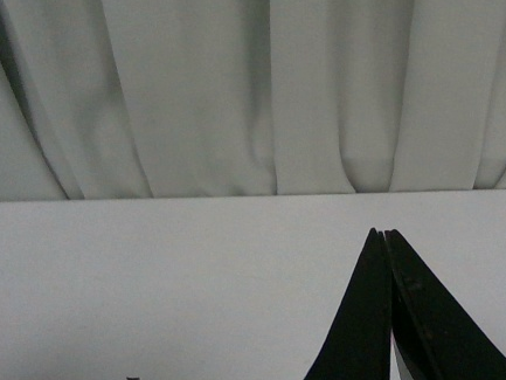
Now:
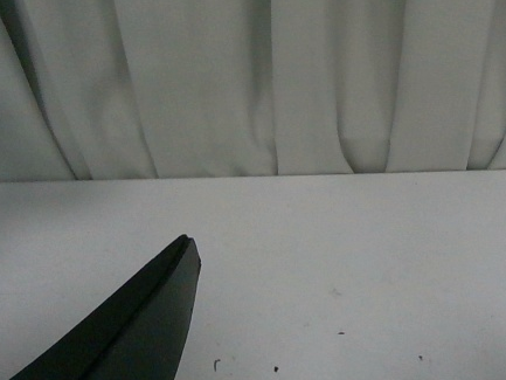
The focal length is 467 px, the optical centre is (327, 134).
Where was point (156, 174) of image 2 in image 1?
[150, 194]
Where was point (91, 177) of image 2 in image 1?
[83, 196]
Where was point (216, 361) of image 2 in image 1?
out of view
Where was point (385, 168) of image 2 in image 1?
[388, 188]
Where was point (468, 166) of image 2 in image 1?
[474, 186]
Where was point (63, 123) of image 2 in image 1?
[53, 141]
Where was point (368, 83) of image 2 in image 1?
[372, 101]
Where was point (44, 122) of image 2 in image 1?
[34, 140]
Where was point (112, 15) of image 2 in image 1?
[103, 31]
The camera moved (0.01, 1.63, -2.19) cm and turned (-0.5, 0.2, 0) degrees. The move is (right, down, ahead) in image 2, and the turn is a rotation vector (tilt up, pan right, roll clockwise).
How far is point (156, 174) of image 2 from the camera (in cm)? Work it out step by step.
Match in image 1: (150, 194)
Lens distortion: small
Corrected for the turn = (150, 194) rotated by (0.5, -0.2, 0) degrees = (148, 190)
Shift in y = 190 − 174 = 16 px
Pixels from centre = 190 − 134 = 56 px
Depth = (focal length × move down − pixels from centre × move ahead) / shift = (467 × 1.63 − 56 × (-2.19)) / 16 = (761.21 − (-122.64)) / 16 = 883.85 / 16 = 55.2 cm
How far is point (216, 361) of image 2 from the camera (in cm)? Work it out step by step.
Match in image 1: out of view, so can't triangulate
Estimated depth ≈ 35.7 cm
